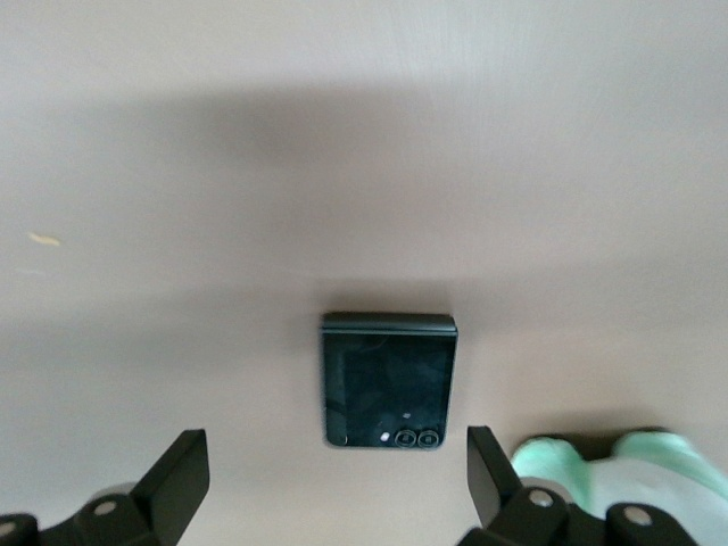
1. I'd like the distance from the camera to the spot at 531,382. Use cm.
25.9
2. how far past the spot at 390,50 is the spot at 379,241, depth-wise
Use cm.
3.5
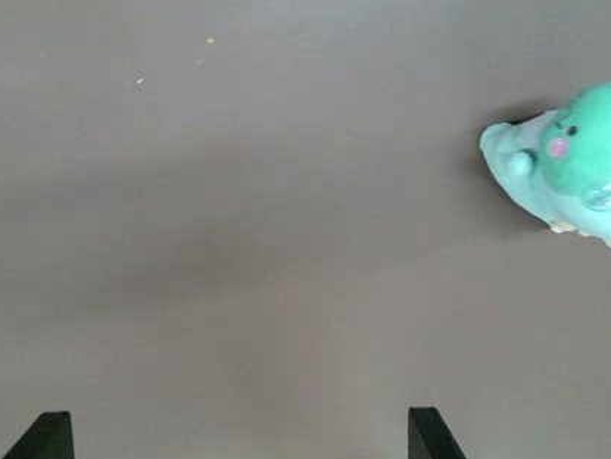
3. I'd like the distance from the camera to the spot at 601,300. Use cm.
65.3
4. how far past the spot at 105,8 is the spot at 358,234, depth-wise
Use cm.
8.3
